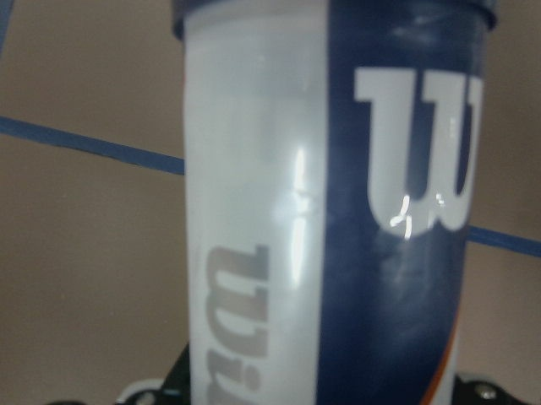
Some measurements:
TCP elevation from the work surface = 8.5cm
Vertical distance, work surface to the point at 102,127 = 0.0cm
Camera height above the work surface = 24.5cm
